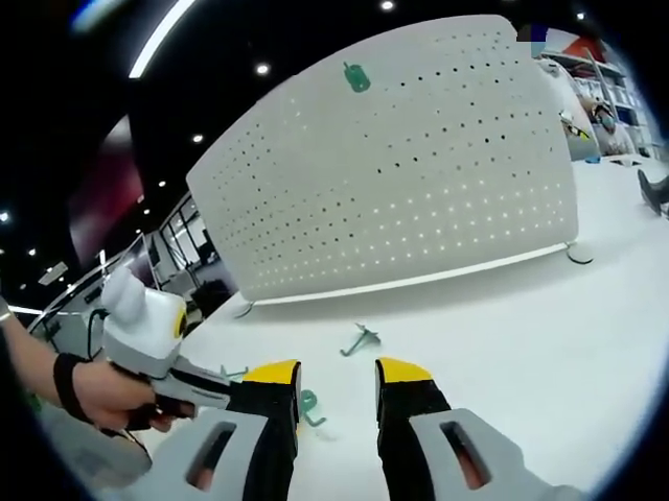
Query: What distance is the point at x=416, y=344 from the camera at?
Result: around 21.7 centimeters
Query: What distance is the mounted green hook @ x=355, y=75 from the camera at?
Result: around 22.2 centimeters
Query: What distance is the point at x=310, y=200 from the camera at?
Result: around 33.5 centimeters
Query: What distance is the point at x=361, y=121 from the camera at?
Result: around 25.3 centimeters
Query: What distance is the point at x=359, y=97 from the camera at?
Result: around 23.7 centimeters
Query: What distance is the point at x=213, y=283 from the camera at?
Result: around 236.6 centimeters
